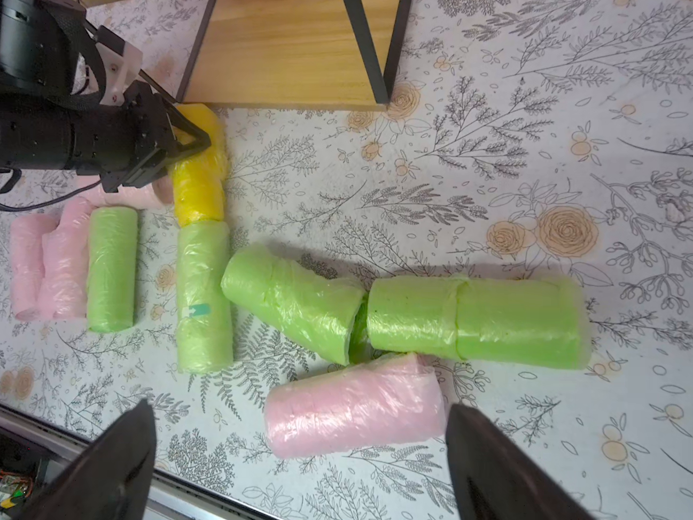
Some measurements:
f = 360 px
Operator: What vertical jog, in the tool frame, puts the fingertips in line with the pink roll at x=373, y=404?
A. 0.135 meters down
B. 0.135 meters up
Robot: A
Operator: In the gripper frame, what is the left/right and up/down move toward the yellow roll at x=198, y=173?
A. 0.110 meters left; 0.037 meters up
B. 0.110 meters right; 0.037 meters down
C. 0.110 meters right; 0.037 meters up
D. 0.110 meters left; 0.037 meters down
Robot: D
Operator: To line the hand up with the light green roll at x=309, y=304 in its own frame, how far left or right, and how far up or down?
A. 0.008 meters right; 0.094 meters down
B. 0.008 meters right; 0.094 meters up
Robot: A
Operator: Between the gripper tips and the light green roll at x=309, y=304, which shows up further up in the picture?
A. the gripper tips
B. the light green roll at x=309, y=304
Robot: B
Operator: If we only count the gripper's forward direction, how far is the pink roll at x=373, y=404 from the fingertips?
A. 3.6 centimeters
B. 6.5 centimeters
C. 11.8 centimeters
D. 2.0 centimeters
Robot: C
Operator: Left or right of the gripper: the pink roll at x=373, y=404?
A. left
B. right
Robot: B
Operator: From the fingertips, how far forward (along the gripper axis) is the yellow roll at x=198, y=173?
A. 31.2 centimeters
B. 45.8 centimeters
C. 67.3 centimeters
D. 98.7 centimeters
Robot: A
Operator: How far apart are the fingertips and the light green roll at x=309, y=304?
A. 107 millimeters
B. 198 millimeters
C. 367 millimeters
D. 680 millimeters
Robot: B
